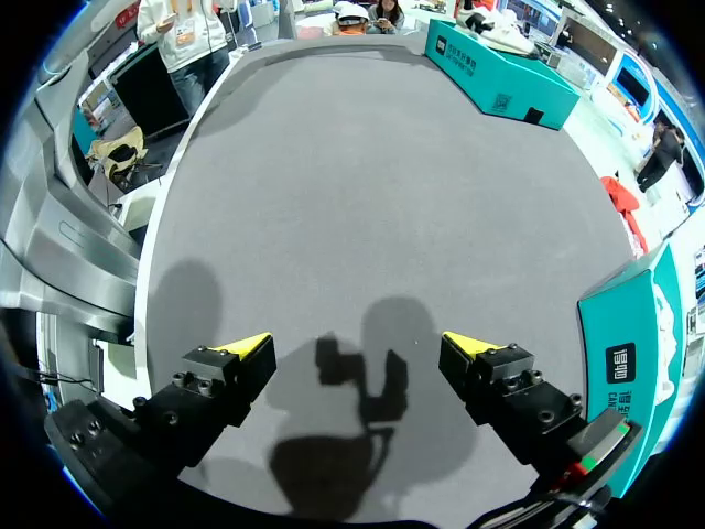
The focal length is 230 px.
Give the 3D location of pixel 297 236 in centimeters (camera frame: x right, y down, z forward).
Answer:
(-6.9, -1.9, 26.2)

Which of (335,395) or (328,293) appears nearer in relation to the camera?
(335,395)

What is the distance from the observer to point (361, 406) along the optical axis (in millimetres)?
191

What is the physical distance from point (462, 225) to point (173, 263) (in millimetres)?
387

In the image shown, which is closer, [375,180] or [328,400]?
[328,400]

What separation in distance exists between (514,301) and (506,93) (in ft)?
1.33

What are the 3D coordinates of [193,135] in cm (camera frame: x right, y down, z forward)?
(-35.6, -25.6, 36.4)

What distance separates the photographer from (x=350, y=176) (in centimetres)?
29.5

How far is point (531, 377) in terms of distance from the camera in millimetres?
57

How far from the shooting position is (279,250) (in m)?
0.26

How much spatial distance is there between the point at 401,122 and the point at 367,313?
0.31 m

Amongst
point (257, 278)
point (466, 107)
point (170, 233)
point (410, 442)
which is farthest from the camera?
point (466, 107)

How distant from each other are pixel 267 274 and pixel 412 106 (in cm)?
38.2

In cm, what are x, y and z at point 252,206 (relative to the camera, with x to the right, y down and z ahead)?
(-13.7, -6.1, 28.0)

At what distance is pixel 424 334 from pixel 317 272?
128mm

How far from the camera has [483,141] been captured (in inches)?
13.16

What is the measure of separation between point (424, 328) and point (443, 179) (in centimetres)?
20.0

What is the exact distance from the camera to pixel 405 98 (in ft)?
1.25

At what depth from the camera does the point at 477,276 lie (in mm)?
241

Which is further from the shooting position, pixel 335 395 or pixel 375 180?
pixel 375 180

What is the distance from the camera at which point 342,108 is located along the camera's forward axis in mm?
362

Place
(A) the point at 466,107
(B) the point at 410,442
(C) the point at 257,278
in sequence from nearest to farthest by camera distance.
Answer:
(B) the point at 410,442
(C) the point at 257,278
(A) the point at 466,107

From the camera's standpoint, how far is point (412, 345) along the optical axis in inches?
8.44
